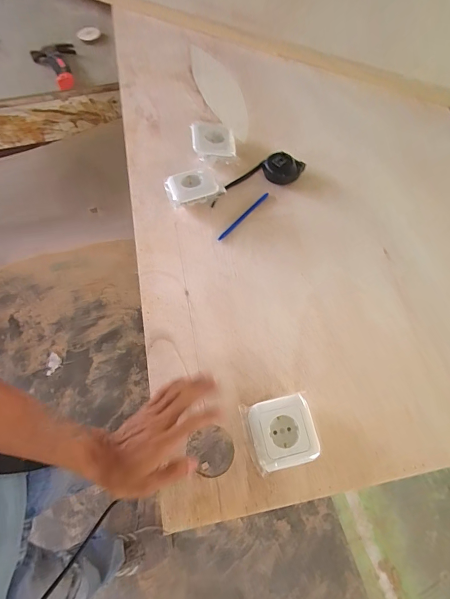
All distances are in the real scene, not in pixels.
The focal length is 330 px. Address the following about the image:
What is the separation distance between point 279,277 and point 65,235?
999 mm

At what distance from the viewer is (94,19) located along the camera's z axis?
87.9cm

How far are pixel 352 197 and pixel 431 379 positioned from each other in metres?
0.335

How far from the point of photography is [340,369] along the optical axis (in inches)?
19.85

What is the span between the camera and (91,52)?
838 mm

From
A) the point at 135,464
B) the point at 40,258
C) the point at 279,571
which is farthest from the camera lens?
the point at 40,258

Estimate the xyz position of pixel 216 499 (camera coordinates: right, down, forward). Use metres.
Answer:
(-0.011, 0.258, 0.444)

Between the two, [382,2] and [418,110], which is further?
[382,2]

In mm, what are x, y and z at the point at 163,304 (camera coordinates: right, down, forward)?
(-100, 7, 546)

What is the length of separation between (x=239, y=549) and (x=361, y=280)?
39.53 inches

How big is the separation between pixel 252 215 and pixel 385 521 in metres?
1.128

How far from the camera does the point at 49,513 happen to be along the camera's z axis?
1.129m

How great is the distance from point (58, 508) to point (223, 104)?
1.308m

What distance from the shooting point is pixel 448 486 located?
1139mm

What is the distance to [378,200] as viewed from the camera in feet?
1.985

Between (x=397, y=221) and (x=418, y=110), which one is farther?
(x=418, y=110)

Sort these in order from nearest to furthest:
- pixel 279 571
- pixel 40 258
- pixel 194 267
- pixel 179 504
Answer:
1. pixel 179 504
2. pixel 194 267
3. pixel 279 571
4. pixel 40 258

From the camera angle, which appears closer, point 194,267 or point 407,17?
point 194,267

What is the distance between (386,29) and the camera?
0.804 meters

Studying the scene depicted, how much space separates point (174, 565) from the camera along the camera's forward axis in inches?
42.32

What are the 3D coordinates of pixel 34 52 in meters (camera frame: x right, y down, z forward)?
(-0.469, -0.608, 0.807)

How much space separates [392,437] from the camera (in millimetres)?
467

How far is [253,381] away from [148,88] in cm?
65.5
